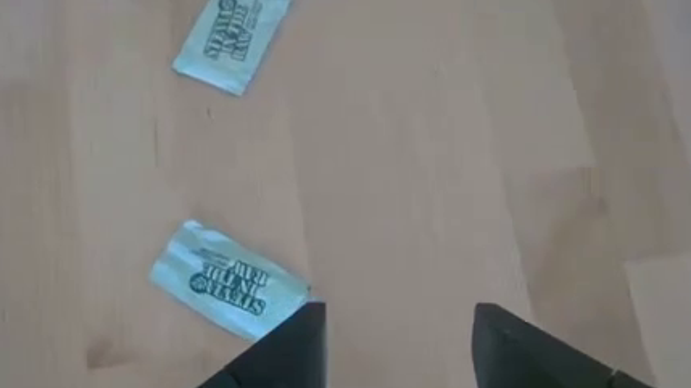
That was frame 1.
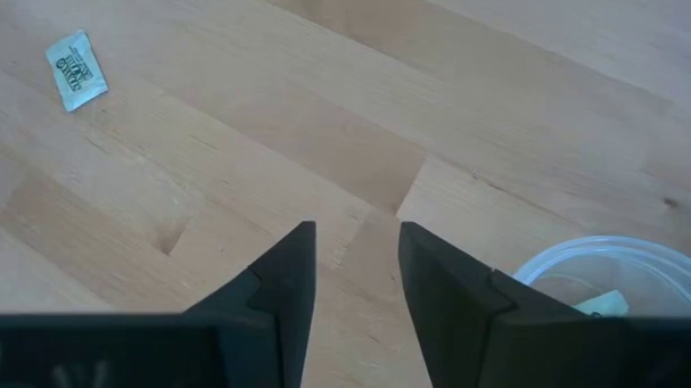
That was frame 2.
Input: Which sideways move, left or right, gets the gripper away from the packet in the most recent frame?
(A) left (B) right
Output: A
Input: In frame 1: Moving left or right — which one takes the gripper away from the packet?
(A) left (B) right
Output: B
